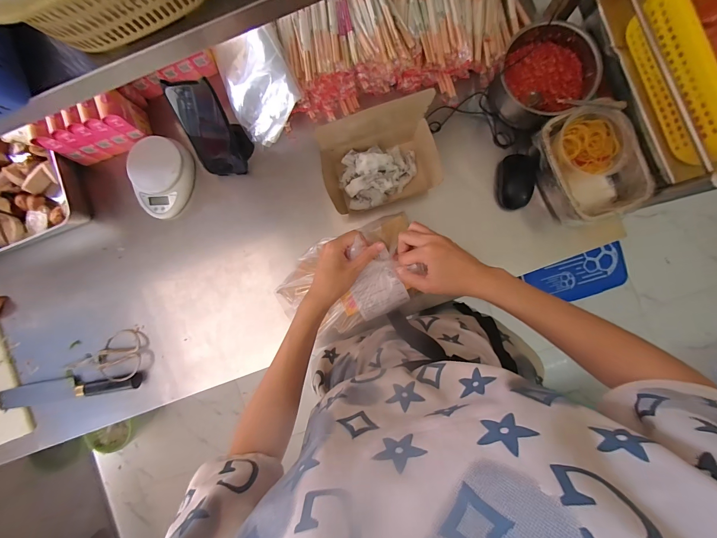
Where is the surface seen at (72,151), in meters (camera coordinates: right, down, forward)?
(-0.527, -0.217, 0.561)

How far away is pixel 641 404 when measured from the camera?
26.6 centimetres

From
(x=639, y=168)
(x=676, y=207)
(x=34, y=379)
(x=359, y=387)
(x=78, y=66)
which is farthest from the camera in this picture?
(x=676, y=207)

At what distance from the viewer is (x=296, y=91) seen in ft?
1.733

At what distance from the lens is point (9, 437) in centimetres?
60.0

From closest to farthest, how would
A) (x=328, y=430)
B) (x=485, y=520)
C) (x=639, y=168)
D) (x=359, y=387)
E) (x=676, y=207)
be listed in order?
(x=485, y=520) → (x=328, y=430) → (x=359, y=387) → (x=639, y=168) → (x=676, y=207)

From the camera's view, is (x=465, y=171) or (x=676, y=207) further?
(x=676, y=207)

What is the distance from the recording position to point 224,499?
0.277 m

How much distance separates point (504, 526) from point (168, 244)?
67.0 cm

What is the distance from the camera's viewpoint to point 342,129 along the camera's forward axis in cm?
52.5

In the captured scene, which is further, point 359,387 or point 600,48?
point 600,48

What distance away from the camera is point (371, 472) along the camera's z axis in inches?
7.86

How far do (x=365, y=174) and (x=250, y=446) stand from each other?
0.445 metres

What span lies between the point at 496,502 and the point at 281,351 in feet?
0.925

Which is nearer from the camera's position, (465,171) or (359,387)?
(359,387)

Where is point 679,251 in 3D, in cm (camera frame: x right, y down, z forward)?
(136.9, -7.3, 129.9)

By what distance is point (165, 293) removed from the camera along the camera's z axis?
62.0 centimetres

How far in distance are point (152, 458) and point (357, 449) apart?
5.465ft

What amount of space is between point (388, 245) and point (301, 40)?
0.388m

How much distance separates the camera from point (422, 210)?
24.39 inches

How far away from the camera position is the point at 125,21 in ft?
0.906

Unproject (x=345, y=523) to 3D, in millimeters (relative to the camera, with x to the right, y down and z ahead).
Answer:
(-8, 146, 176)

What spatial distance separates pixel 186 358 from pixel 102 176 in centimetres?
40.2
